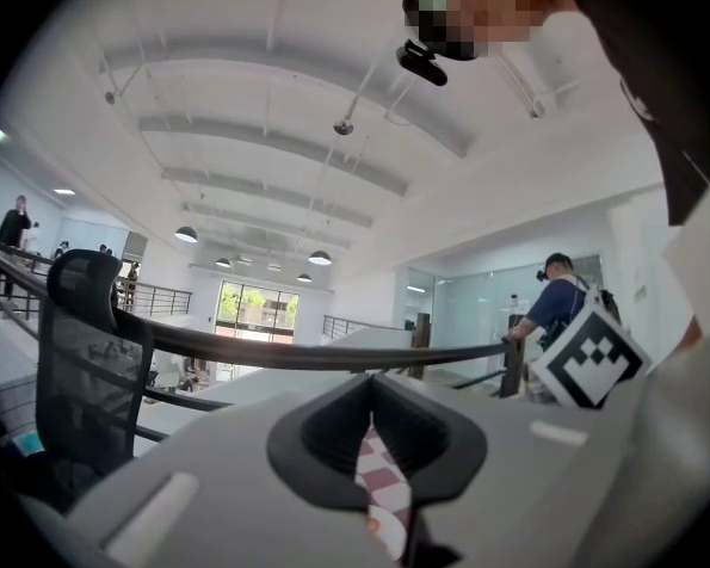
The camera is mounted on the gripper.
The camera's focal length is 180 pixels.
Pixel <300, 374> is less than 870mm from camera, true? no
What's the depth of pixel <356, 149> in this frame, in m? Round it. 2.56m.
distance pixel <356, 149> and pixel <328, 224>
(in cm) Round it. Best guess: 240cm.
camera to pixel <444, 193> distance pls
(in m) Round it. I'd say 2.52m.
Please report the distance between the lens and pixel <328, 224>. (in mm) 4769mm.
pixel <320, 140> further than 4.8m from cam no
